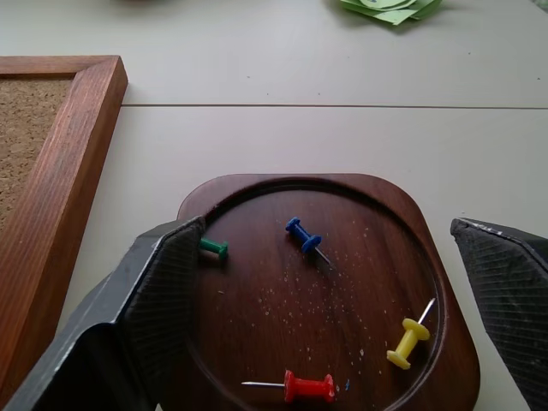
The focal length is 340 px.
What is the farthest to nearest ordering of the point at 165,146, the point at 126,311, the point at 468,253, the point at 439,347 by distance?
the point at 165,146
the point at 439,347
the point at 468,253
the point at 126,311

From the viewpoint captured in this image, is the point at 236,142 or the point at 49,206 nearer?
the point at 49,206

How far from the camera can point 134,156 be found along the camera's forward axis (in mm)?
161

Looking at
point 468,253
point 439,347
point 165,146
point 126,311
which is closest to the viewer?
point 126,311

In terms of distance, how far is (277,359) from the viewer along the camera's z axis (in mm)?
108

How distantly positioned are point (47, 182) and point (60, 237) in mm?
26

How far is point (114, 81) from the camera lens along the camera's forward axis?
0.584 ft

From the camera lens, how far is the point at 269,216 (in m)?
0.14

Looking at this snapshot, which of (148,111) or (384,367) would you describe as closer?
(384,367)

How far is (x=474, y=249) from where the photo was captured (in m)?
0.09

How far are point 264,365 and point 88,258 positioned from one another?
0.08m

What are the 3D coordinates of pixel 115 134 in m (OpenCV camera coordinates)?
(-0.079, -0.037, 0.170)

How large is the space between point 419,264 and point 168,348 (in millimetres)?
100

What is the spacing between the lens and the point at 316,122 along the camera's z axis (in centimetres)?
19.0

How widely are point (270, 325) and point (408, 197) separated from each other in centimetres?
8.3

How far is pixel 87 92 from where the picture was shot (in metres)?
0.17

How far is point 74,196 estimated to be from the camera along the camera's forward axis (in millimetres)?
127

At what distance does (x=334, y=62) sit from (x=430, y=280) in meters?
0.17

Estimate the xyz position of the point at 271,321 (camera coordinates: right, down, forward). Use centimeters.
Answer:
(0.1, 4.0, 11.5)

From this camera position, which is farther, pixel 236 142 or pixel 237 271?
pixel 236 142

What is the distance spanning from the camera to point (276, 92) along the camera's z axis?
0.675ft

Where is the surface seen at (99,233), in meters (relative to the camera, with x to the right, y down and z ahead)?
(-0.067, 0.011, 0.133)

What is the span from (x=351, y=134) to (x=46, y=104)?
0.512 ft
